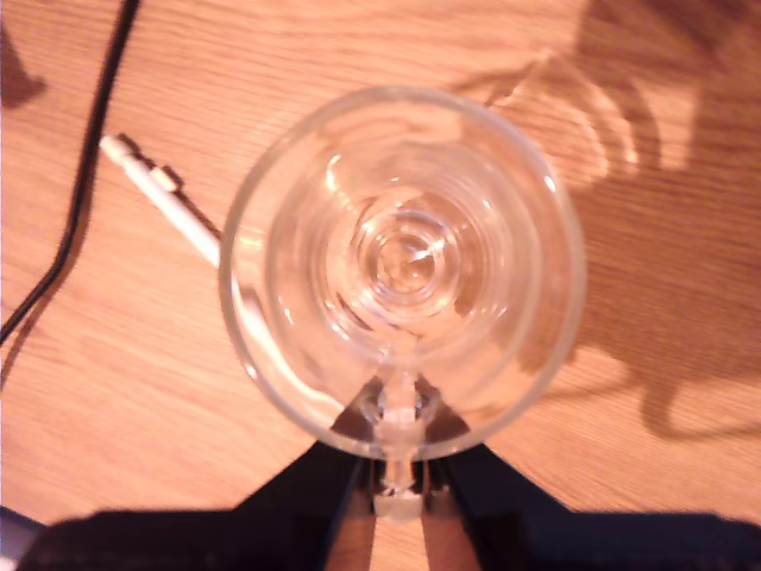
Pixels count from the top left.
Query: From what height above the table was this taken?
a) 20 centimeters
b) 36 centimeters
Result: a)
